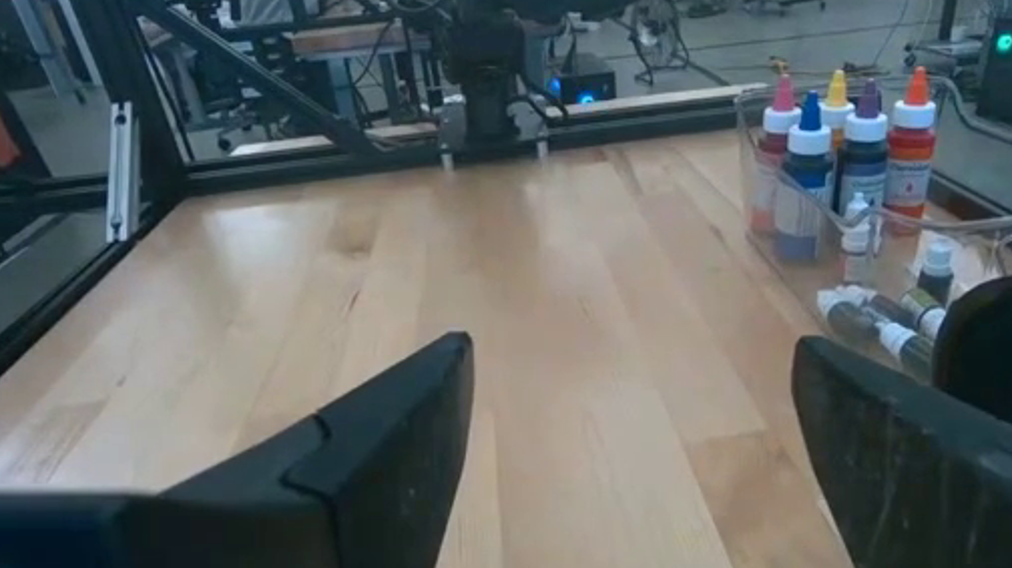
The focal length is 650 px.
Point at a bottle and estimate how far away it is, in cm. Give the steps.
Location: (780, 115)
Edge pixels: (755, 232), (790, 80)
Apparent size = sqrt((790 - 755)^2 + (232 - 80)^2) = 156 px
Real size: about 11.6 cm
Depth = focal length * real size / apparent size = 650 * 11.6 / 156 = 48.3 cm
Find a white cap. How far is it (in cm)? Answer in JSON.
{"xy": [912, 115], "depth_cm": 44.6}
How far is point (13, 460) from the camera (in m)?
0.350
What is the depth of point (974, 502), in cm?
6.7
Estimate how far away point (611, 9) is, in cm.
53.5
